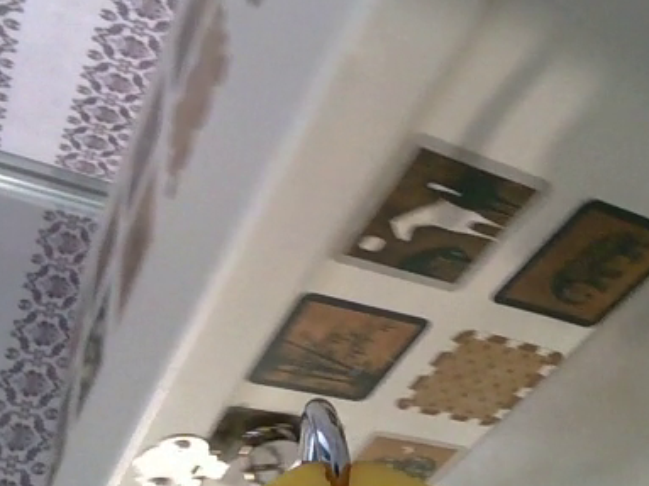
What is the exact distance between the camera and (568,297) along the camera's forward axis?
131 mm

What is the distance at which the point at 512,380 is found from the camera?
149 millimetres

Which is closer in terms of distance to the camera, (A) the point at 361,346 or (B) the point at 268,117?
(B) the point at 268,117

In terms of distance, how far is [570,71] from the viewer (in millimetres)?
94

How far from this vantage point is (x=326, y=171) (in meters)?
0.10

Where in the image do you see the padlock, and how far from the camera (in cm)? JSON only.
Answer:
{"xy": [321, 434], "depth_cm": 9.9}

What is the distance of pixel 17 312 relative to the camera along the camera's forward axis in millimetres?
780

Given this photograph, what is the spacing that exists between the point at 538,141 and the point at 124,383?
0.354ft

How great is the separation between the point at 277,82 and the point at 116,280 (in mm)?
122

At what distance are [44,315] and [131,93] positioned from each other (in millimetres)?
290

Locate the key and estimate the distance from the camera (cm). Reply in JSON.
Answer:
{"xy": [180, 464], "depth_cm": 14.4}

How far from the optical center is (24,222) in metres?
0.82

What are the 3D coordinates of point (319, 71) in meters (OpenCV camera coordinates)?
(-0.001, -0.023, 0.089)

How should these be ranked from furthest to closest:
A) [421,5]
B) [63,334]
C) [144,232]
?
[63,334]
[144,232]
[421,5]

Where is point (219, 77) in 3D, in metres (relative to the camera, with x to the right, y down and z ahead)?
(-0.022, -0.035, 0.141)

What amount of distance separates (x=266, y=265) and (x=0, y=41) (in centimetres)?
64.5

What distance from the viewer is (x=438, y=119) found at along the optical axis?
3.77 inches

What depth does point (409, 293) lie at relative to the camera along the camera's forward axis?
12.3 cm

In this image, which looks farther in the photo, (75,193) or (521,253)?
(75,193)
